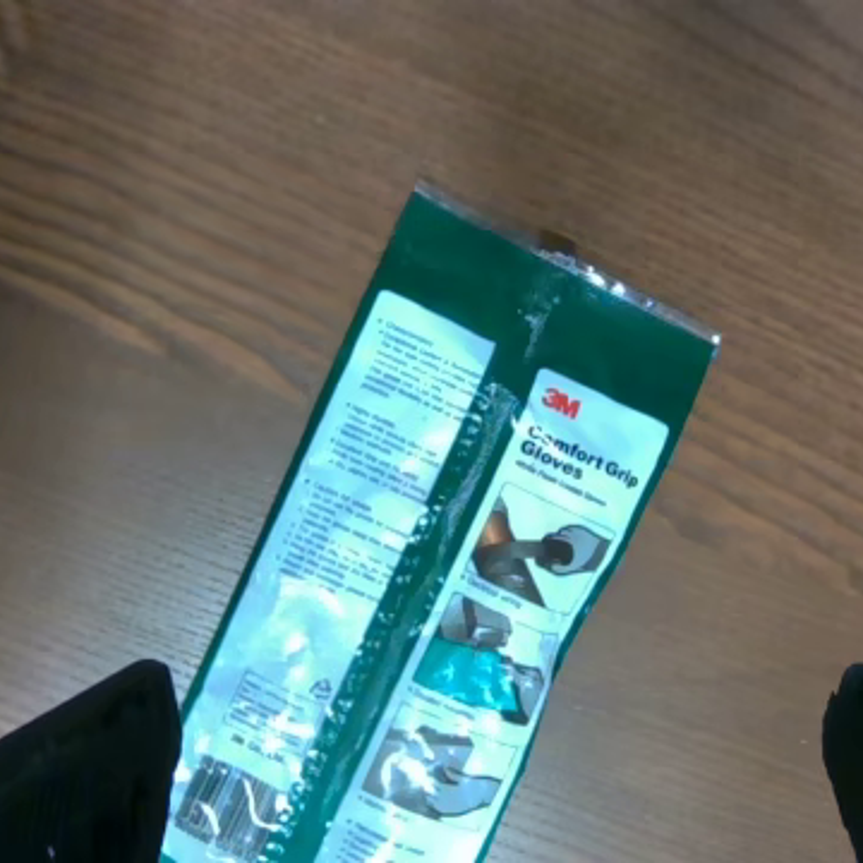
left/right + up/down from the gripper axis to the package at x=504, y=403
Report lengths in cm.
0.3cm right; 5.2cm down
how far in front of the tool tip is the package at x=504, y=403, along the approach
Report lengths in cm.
20.9cm
